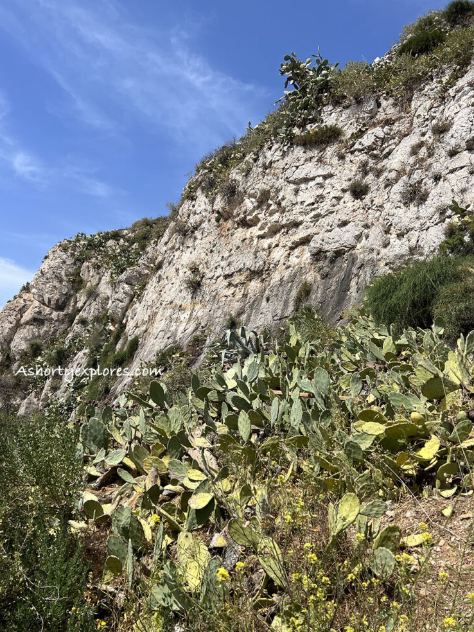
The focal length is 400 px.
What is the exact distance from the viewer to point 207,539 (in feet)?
6.53

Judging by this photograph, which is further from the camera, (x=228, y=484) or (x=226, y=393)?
(x=226, y=393)

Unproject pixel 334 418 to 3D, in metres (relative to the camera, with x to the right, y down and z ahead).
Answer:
(0.62, 0.65, 2.54)

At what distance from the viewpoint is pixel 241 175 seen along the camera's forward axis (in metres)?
11.7

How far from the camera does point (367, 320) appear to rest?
5.50m

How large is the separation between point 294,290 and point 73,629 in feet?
25.8

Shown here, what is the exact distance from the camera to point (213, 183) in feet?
43.6

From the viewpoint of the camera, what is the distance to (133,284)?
16657 mm

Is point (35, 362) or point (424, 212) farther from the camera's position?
point (35, 362)

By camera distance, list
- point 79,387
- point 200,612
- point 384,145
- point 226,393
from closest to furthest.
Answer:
point 200,612
point 226,393
point 384,145
point 79,387

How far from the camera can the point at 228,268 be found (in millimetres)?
10886

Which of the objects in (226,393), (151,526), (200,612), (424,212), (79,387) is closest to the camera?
(200,612)

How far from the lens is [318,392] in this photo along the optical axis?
8.91ft

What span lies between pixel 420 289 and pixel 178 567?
4.79 m

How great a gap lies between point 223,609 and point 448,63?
10304mm

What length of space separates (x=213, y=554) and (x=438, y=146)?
8044 mm

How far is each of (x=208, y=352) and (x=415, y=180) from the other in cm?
543

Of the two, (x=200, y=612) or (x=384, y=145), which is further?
(x=384, y=145)

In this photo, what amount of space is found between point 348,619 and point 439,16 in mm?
12599

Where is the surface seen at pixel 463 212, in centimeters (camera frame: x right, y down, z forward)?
(355, -162, 625)

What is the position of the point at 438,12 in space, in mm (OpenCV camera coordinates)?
(4941, -7429, 9706)

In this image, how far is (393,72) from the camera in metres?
9.36

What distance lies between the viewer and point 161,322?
12.4 meters
